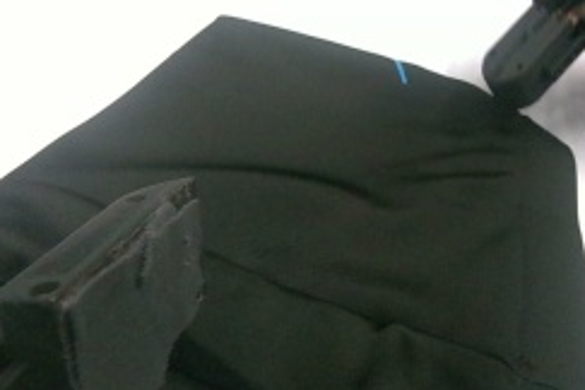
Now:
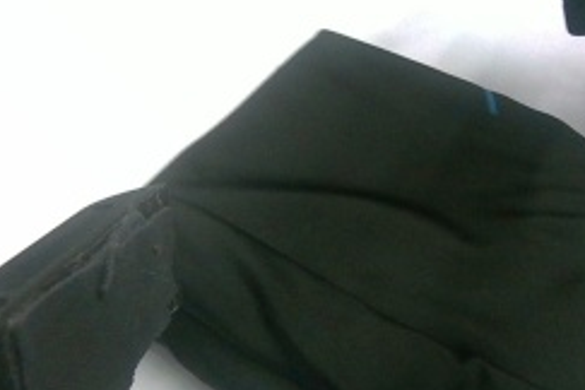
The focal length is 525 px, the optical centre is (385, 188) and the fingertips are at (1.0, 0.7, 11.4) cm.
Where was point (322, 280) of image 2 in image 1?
[216, 257]
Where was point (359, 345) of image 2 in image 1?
[258, 322]
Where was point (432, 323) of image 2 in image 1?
[342, 292]
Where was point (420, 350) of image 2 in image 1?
[329, 321]
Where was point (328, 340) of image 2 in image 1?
[224, 322]
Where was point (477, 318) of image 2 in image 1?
[395, 283]
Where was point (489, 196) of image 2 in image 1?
[405, 161]
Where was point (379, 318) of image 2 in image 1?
[280, 292]
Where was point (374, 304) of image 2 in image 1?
[275, 277]
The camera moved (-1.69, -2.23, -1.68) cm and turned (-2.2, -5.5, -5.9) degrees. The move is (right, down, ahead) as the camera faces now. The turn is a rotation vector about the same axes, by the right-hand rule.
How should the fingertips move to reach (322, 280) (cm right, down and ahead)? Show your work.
Match in image 1: (216, 257)
Lens distortion: small
With the camera's turn undone = (216, 257) rotated by (2.2, 5.5, 5.9) degrees = (266, 220)
Disparity in y = 220 − 280 = -60 px
Pixels from centre = 220 − 188 = 32 px
Depth = (focal length × move down − pixels from centre × move ahead) / disparity = (525 × (-2.23) − 32 × (-1.68)) / (-60) = (-1170.75 − (-53.76)) / (-60) = -1116.99 / (-60) = 18.6 cm
Right of the camera = (x − centre x) × depth / focal length = (322 − 385) × 18.6 / 525 = -2.2 cm
Down from the camera = (y − centre y) × depth / focal length = (280 − 188) × 18.6 / 525 = 3.3 cm
Offset = (right, down, depth) − fingertips = (-2.2, 3.3, 18.6) − (1.0, 0.7, 11.4) = (-3.2, 2.6, 7.2) cm
Between the fingers? no
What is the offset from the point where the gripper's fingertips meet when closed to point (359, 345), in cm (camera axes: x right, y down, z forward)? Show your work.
Match in image 1: (258, 322)
Lens distortion: small
With the camera's turn undone = (258, 322) rotated by (2.2, 5.5, 5.9) degrees = (299, 288)
Disparity in x = 299 − 359 = -60 px
Pixels from centre = 299 − 385 = -86 px
Depth = (focal length × move right − pixels from centre × move ahead) / disparity = (525 × (-1.69) − (-86) × (-1.68)) / (-60) = (-887.25 − 144.48) / (-60) = -1031.73 / (-60) = 17.2 cm
Right of the camera = (x − centre x) × depth / focal length = (359 − 385) × 17.2 / 525 = -0.9 cm
Down from the camera = (y − centre y) × depth / focal length = (345 − 188) × 17.2 / 525 = 5.1 cm
Offset = (right, down, depth) − fingertips = (-0.9, 5.1, 17.2) − (1.0, 0.7, 11.4) = (-1.9, 4.4, 5.8) cm
Between the fingers? no
